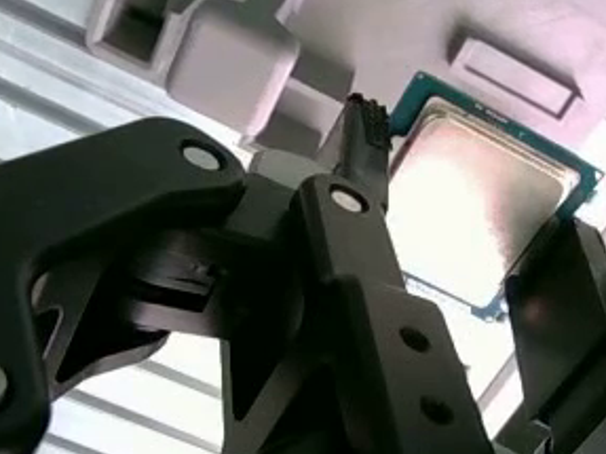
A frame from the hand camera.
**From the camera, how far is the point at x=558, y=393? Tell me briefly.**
That's 13.4 centimetres.

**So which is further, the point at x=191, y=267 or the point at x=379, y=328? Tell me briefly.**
I think the point at x=191, y=267.

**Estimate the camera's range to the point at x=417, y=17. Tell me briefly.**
Somewhere near 35.4 centimetres.

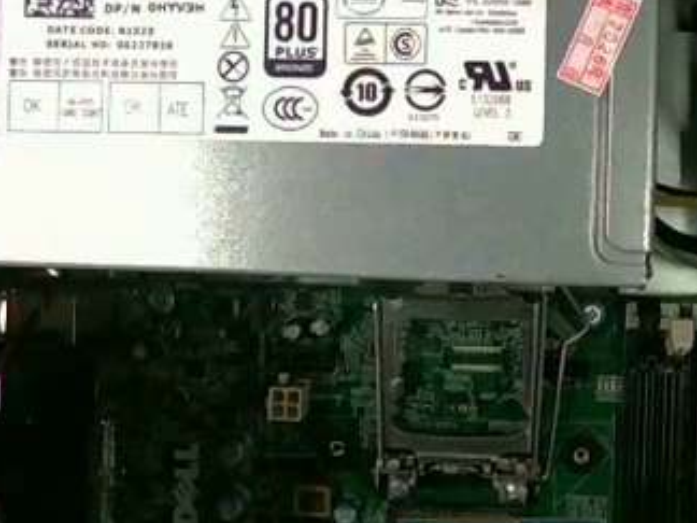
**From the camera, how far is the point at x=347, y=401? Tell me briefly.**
That's 26.5 centimetres.

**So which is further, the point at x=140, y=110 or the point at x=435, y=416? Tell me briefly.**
I think the point at x=435, y=416.

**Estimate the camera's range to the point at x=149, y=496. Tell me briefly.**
Somewhere near 27.4 centimetres.

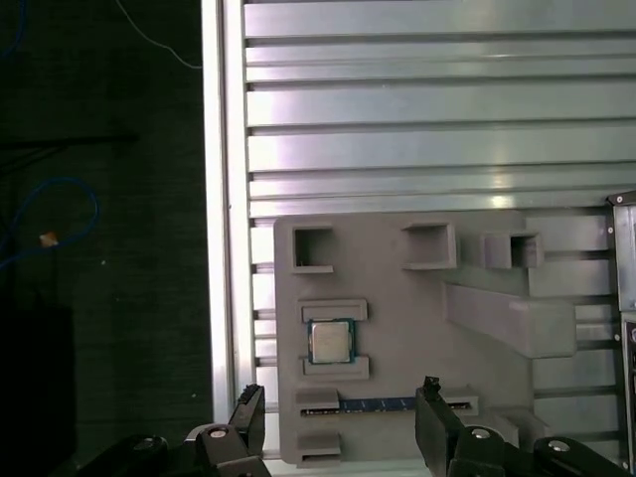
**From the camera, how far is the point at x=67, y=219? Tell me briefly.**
That's 119.0 centimetres.

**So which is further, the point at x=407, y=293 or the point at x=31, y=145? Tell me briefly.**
I think the point at x=31, y=145.

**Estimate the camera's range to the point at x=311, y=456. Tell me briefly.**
Somewhere near 31.2 centimetres.

